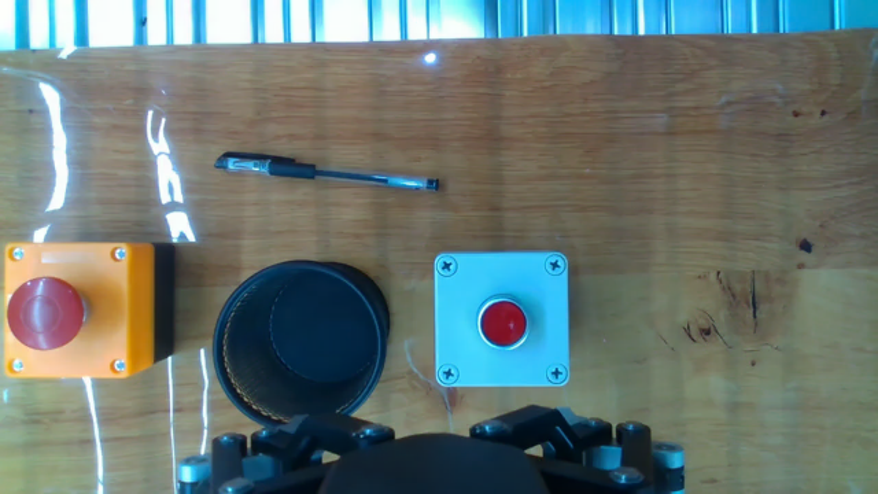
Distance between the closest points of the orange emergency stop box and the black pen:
5.8 cm
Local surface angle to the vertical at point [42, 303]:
83°
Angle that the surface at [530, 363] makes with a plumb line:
88°
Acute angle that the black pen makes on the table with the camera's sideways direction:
6°
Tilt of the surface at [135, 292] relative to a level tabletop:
86°
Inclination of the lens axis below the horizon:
89°
